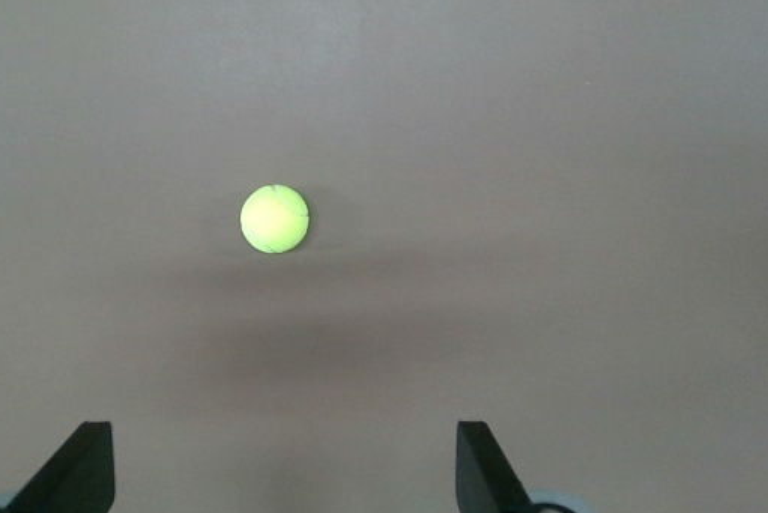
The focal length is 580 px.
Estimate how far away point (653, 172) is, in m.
0.584
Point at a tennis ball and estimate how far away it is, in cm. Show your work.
Pixel: (274, 218)
Edge pixels: (275, 185), (275, 253)
Apparent size = 253 - 185 = 68 px
Actual size ≈ 6.5 cm
Depth = focal length · actual size / apparent size = 580 · 6.5 / 68 = 55.4 cm
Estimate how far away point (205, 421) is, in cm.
63.2
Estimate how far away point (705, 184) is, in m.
0.585
